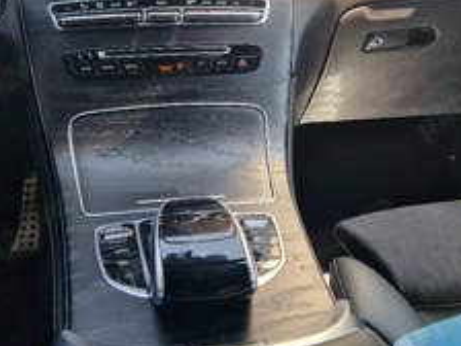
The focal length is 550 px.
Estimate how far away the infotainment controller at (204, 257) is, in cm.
42.7
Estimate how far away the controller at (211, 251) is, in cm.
42.7
